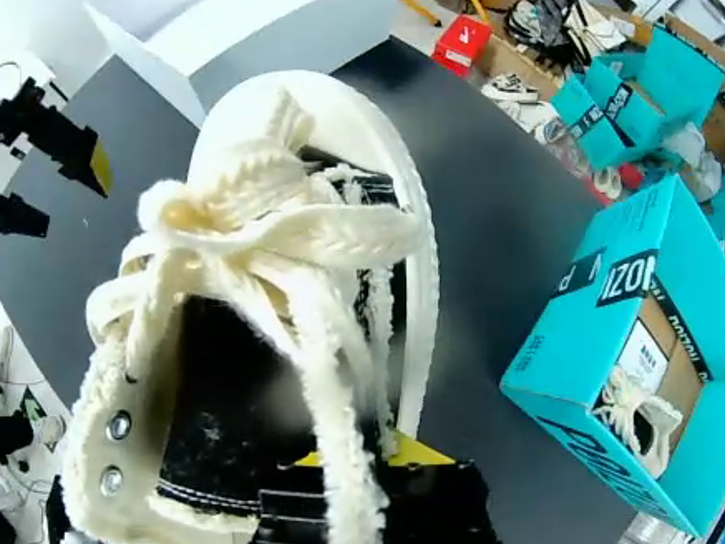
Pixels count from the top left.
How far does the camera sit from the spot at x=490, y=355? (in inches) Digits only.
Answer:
14.3
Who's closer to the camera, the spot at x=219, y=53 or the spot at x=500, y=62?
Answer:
spot at x=219, y=53
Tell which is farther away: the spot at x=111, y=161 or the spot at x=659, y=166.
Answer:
spot at x=659, y=166
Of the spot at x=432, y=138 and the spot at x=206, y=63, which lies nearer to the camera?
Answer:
spot at x=206, y=63
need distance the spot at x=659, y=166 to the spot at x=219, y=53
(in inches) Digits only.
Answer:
72.1
